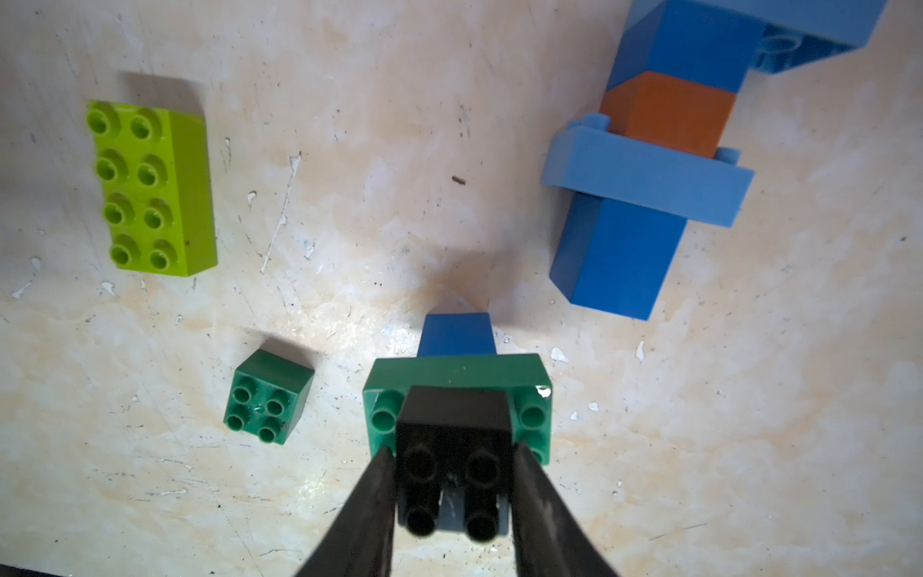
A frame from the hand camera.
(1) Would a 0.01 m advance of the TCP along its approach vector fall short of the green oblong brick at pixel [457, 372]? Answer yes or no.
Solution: yes
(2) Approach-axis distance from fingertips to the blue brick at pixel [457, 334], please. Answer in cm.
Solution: 5 cm
